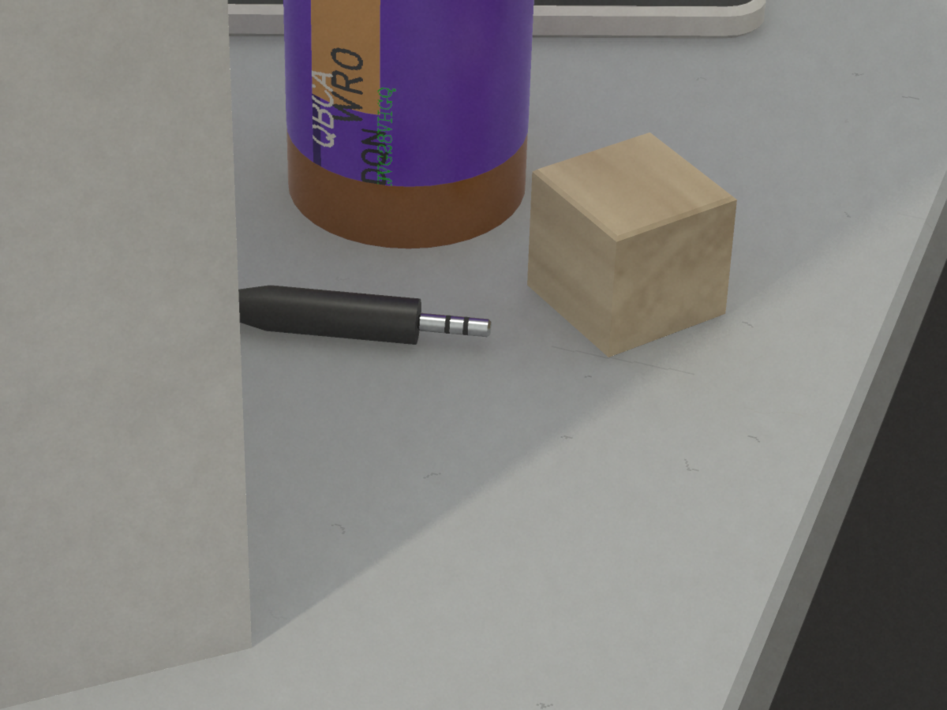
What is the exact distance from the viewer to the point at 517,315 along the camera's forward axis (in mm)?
502

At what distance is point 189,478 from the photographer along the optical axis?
39.8 cm

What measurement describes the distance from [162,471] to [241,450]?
0.042ft

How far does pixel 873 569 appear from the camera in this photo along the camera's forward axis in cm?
142.5

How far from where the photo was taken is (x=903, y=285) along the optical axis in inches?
20.26

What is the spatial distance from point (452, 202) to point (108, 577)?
0.140m

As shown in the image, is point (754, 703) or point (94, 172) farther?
point (754, 703)

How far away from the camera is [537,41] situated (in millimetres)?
589

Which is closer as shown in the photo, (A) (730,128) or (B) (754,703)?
(B) (754,703)

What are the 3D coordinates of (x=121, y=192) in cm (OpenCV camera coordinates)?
(-5.0, -2.3, 36.4)

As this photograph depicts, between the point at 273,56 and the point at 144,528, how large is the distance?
203 millimetres

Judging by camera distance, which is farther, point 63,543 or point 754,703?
point 754,703

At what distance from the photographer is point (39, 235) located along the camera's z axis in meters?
0.363

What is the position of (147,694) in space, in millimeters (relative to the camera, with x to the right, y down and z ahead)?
(-53, 55, 415)

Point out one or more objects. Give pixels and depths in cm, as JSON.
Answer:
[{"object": "cube", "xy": [630, 243], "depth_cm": 47.7}]

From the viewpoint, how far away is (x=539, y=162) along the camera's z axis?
0.547m

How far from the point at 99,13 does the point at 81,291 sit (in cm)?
4.5

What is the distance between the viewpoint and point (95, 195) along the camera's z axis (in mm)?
362
